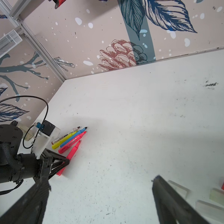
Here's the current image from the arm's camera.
How much further from the lens than pixel x=170, y=120 is pixel x=170, y=66? Tell me briefly. Around 4.9 in, I think.
Tell me if pixel x=74, y=75 is nearer to the camera than 70 in. (Y/N) Y
From the camera's point of view, is pixel x=42, y=12 or pixel x=2, y=198 farther away? Tell me briefly. The more distant is pixel x=42, y=12.
Is the camera closer to pixel x=5, y=18 than to pixel x=217, y=210? (Y/N) N
Pixel x=170, y=120 to pixel x=74, y=75, how far? Tell me briefly. Just about 27.2 in.
